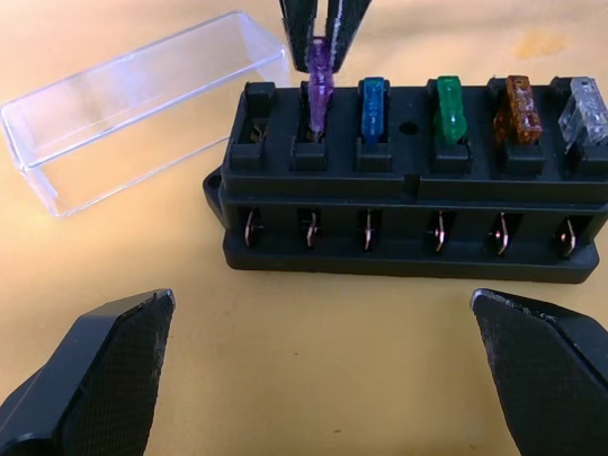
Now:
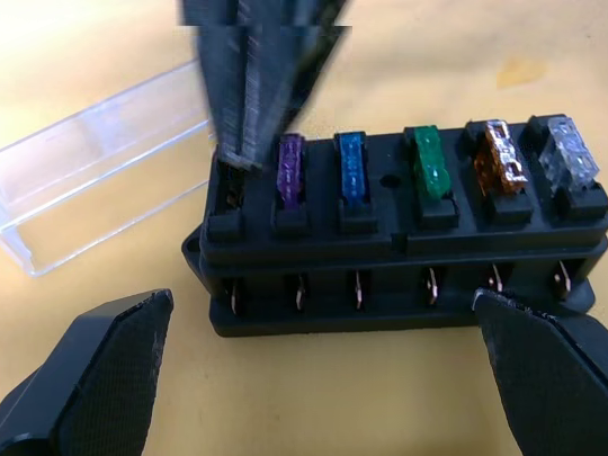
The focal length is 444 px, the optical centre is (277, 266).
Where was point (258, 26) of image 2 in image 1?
out of view
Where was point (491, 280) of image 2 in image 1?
[498, 234]
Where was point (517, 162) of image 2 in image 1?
[534, 114]
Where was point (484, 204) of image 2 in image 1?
[498, 152]
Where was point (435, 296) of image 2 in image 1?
[441, 243]
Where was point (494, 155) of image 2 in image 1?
[513, 108]
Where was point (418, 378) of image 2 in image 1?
[425, 321]
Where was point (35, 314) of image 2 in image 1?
[60, 250]
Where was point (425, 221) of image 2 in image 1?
[438, 163]
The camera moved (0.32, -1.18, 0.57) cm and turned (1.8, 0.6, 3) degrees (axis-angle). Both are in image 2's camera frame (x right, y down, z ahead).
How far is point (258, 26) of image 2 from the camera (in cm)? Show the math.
Match in image 1: out of view, so can't triangulate
Depth by eye ≈ 7.9 cm
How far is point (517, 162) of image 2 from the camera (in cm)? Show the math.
Match in image 1: (534, 114)
Lens distortion: small
Without the rotation = (534, 114) rotated by (-1.8, -0.6, -3) degrees = (517, 117)
Disparity in y = 117 - 162 = -45 px
Pixels from centre = 117 - 266 = -149 px
Depth = (focal length × move down - pixels from centre × move ahead) / disparity = (444 × (-1.18) - (-149) × 0.57) / (-45) = (-523.92 - (-84.93)) / (-45) = -438.99 / (-45) = 9.8 cm
